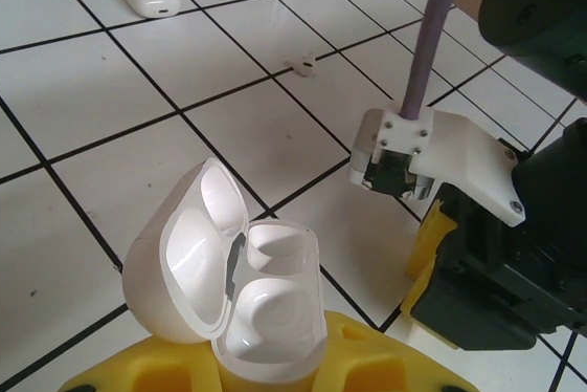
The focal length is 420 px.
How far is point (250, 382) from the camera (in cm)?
6.8
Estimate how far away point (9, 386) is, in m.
0.178
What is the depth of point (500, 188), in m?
0.181
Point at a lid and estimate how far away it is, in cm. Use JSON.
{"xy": [181, 261], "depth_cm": 7.3}
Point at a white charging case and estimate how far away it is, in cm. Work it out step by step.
Location: (211, 276)
Endpoints: (150, 221), (324, 352)
Size in pixels = √((324 − 150)² + (352 − 221)²) = 218 px
Real size ≈ 3.8 cm
Depth = focal length × real size ÷ size in pixels = 420 × 3.8 ÷ 218 = 7.3 cm
